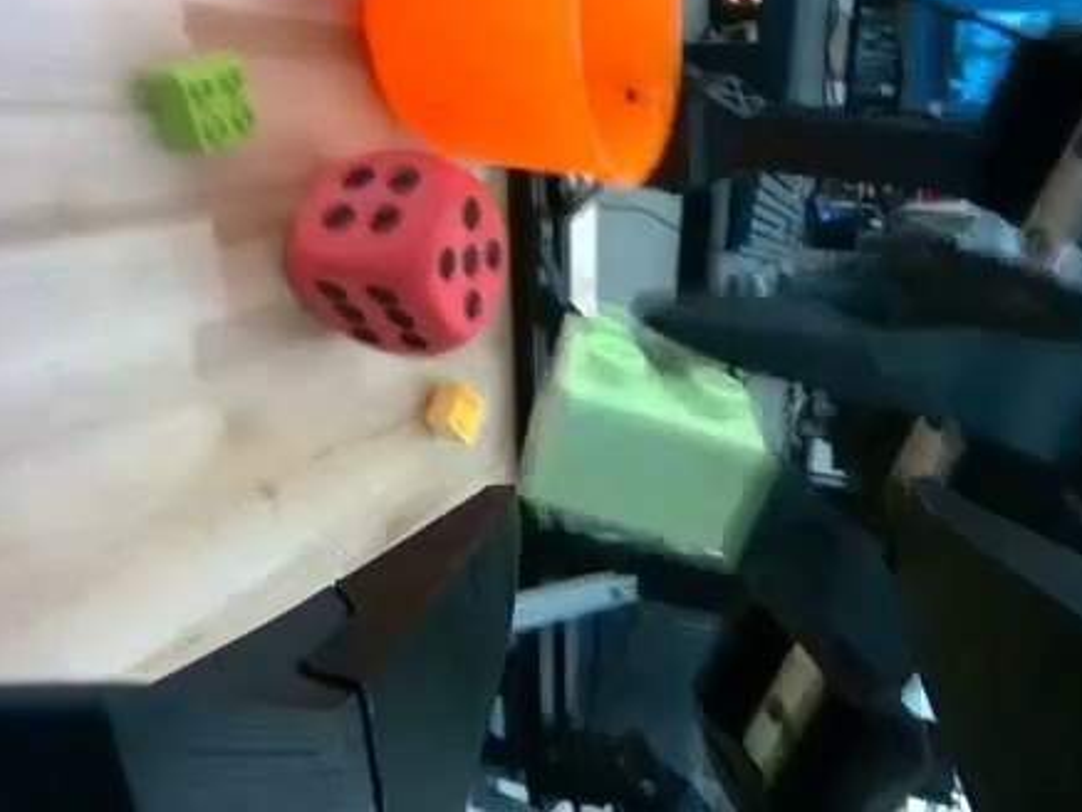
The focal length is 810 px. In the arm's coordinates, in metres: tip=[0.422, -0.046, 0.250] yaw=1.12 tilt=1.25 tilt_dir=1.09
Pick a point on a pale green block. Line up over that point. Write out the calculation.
Pale green block: pixel (649, 461)
Where the gripper would land: (625, 500)
Error right in the picture ≈ 0.003 m
Error up in the picture ≈ 0.005 m
Picture right, in the arm's axes = (cos(yaw), sin(yaw)) = (cos(1.12), sin(1.12)) = (0.436, 0.900)
Picture up, in the arm's axes = (-sin(yaw), cos(yaw)) = (-0.900, 0.436)
Move = error right × picture right + error up × picture up = 0.003 × (0.436, 0.900) + 0.005 × (-0.900, 0.436) = (-0.003, 0.005) m
Goal = tip + move = (0.422, -0.046) + (-0.003, 0.005) = (0.419, -0.041) m
Distance to move = √((-0.003)² + 0.005²) = 0.006 m
Lined up already (within 0.02 m)? 0.006 < 0.02, so yes
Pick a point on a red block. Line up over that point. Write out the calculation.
Red block: pixel (402, 233)
Where the gripper would land: (625, 500)
Error right in the picture ≈ 0.223 m (as if seen from straight overhead; perspective puts the point's pixel left of the landing spot)
Error up in the picture ≈ -0.018 m (as if seen from straight overhead; perspective puts the point's pixel above the landing spot)
Picture right, in the arm's axes = (cos(yaw), sin(yaw)) = (cos(1.12), sin(1.12)) = (0.436, 0.900)
Picture up, in the arm's axes = (-sin(yaw), cos(yaw)) = (-0.900, 0.436)
Move = error right × picture right + error up × picture up = 0.223 × (0.436, 0.900) + (-0.018) × (-0.900, 0.436) = (0.113, 0.193) m
Goal = tip + move = (0.422, -0.046) + (0.113, 0.193) = (0.535, 0.147) m
Distance to move = √(0.113² + 0.193²) = 0.224 m
Lined up already (within 0.02 m)? 0.224 ≥ 0.02, so no
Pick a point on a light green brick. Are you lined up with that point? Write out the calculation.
Light green brick: pixel (196, 95)
Where the gripper would land: (625, 500)
Error right in the picture ≈ 0.163 m (as if seen from straight overhead; perspective puts the point's pixel left of the landing spot)
Error up in the picture ≈ 0.046 m
Picture right, in the arm's axes = (cos(yaw), sin(yaw)) = (cos(1.12), sin(1.12)) = (0.436, 0.900)
Picture up, in the arm's axes = (-sin(yaw), cos(yaw)) = (-0.900, 0.436)
Move = error right × picture right + error up × picture up = 0.163 × (0.436, 0.900) + 0.046 × (-0.900, 0.436) = (0.030, 0.167) m
Goal = tip + move = (0.422, -0.046) + (0.030, 0.167) = (0.452, 0.121) m
Distance to move = √(0.030² + 0.167²) = 0.170 m
Lined up (within 0.02 m)? 0.170 ≥ 0.02, so no
